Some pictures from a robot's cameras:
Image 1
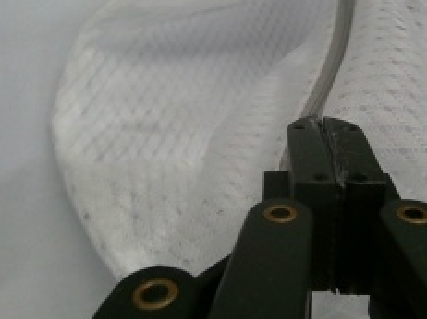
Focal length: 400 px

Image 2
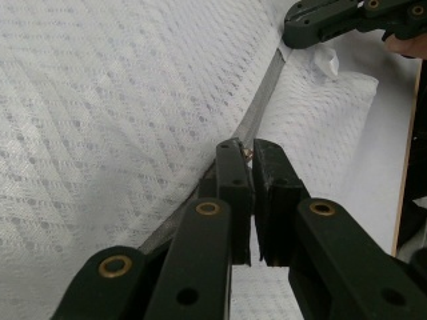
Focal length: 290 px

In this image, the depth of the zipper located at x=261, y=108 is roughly 167 mm.
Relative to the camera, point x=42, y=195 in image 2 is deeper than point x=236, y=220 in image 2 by 21 mm.
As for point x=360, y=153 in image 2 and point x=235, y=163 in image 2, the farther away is point x=360, y=153 in image 2.
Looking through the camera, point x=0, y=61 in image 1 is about 178 mm away.
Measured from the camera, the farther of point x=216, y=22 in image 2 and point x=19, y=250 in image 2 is point x=216, y=22 in image 2.
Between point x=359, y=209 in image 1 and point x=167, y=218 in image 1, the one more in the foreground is point x=359, y=209 in image 1.
